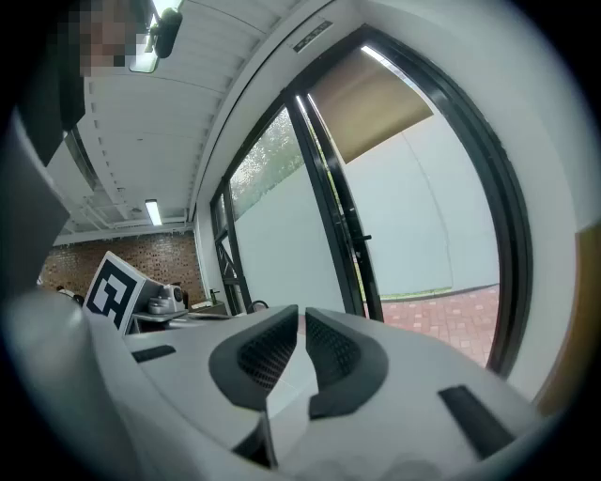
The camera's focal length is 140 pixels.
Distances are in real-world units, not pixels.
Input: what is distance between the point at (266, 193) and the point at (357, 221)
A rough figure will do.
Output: It's about 89 centimeters.
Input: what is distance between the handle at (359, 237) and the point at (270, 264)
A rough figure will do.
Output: It's about 92 centimeters.
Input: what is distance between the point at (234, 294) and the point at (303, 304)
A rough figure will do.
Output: It's about 187 centimeters.
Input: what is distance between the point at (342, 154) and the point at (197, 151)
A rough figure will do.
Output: It's about 187 centimeters.
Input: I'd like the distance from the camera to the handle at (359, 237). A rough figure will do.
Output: Approximately 73 centimeters.
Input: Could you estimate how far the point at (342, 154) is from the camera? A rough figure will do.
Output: Roughly 74 centimeters from the viewpoint.
